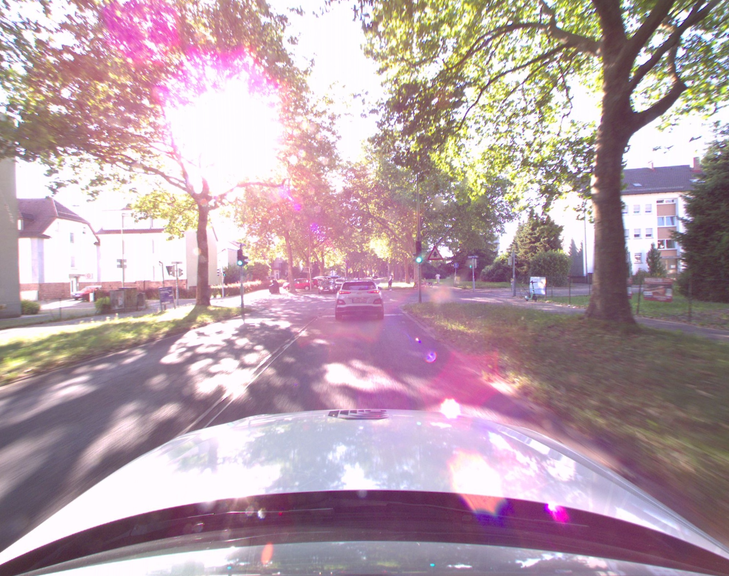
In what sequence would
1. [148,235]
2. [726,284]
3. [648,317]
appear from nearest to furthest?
[648,317] → [726,284] → [148,235]

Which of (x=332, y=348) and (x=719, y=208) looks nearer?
(x=332, y=348)

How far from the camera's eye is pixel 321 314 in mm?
15444

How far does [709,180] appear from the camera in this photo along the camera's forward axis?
739 inches

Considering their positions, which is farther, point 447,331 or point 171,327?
point 171,327

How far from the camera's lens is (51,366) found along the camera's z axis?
20.8 feet

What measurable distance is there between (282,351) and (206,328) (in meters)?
5.65

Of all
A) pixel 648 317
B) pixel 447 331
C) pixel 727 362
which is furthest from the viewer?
pixel 648 317

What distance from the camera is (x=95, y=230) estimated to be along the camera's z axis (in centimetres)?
3854

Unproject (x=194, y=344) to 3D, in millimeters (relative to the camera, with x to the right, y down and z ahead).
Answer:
(-4195, 1356, 8626)

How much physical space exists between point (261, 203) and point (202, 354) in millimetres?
20533

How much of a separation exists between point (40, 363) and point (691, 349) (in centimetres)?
1111

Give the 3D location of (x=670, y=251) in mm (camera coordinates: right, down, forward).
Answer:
(34814, -4143, 41776)

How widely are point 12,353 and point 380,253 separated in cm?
6159

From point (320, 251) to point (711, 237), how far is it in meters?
46.8

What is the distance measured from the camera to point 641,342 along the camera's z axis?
6.57 metres

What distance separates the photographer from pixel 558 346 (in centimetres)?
656

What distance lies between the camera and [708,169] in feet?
62.9

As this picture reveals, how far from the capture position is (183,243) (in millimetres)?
39211

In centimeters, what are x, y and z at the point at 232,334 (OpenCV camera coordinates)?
(-384, 132, 1022)

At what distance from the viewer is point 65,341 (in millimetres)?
8806

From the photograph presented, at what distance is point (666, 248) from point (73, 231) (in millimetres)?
71620
